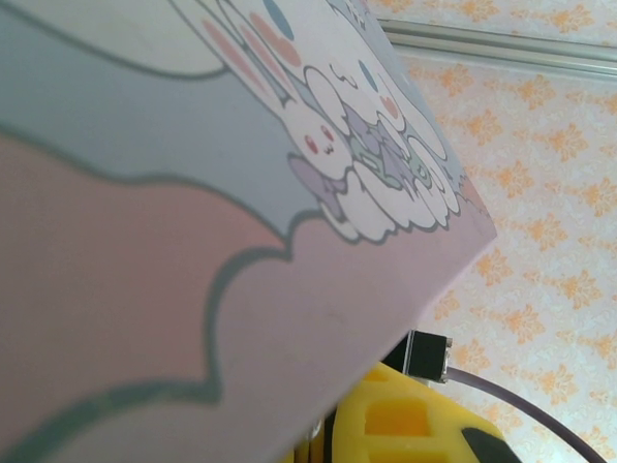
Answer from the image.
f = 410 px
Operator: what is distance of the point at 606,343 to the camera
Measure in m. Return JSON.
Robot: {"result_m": 0.582}
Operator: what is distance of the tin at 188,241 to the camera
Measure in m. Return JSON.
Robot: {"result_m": 0.047}
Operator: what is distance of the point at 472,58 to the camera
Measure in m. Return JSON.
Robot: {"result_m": 0.655}
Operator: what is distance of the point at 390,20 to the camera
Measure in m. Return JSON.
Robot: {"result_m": 0.669}
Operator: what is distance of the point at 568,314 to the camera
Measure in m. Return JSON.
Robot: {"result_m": 0.596}
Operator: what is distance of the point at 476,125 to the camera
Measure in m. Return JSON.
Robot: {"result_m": 0.653}
